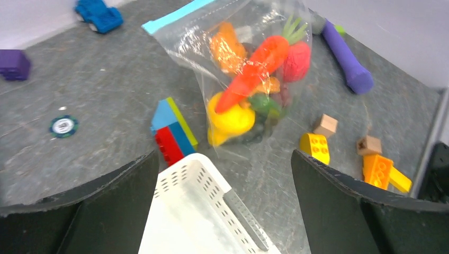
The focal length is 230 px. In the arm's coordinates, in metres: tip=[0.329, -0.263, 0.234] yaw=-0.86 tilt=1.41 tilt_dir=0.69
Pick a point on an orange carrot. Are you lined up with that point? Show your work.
Orange carrot: pixel (268, 56)
Spot straight below the gripper: (203, 214)
Offset right in the image: about 0.066 m
Offset up in the image: about 0.174 m
Image right, in the arm's axes = (cos(yaw), sin(yaw)) = (cos(-0.86), sin(-0.86)) = (0.652, -0.758)
Image up, in the arm's axes = (-sin(yaw), cos(yaw)) = (0.758, 0.652)
Move = offset right * image right + offset up * image up = 0.066 * (0.652, -0.758) + 0.174 * (0.758, 0.652) = (0.175, 0.063) m
Target = tip + move = (0.329, -0.263) + (0.175, 0.063) = (0.504, -0.200) m
Length of the move = sqrt(0.175^2 + 0.063^2) = 0.186 m
Lined up (within 0.02 m)? 0.186 >= 0.02, so no
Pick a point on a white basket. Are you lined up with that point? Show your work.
White basket: pixel (194, 225)
Spot straight below the gripper: (203, 214)
Offset right in the image: about -0.012 m
Offset up in the image: about -0.014 m
Image right, in the arm's axes = (cos(yaw), sin(yaw)) = (cos(-0.86), sin(-0.86)) = (0.652, -0.758)
Image up, in the arm's axes = (-sin(yaw), cos(yaw)) = (0.758, 0.652)
Move = offset right * image right + offset up * image up = -0.012 * (0.652, -0.758) + (-0.014) * (0.758, 0.652) = (-0.018, 0.000) m
Target = tip + move = (0.329, -0.263) + (-0.018, 0.000) = (0.311, -0.263) m
Length of the move = sqrt((-0.018)^2 + 0.000^2) = 0.018 m
Lined up (within 0.02 m)? 0.018 < 0.02, so yes
